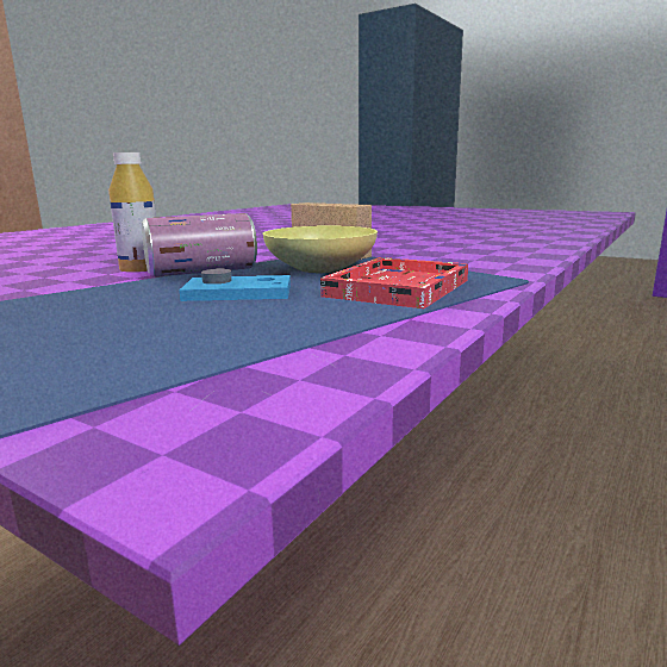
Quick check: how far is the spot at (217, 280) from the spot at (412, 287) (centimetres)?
~18.9 cm
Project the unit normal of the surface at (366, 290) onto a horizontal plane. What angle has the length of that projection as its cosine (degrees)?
~0 deg
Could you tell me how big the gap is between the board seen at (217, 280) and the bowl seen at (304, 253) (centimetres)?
~3.8 cm
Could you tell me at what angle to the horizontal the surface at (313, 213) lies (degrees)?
~90 deg
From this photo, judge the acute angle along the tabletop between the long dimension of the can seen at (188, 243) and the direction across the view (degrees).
~24 deg
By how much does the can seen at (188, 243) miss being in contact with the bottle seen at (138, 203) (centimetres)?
~1.7 cm
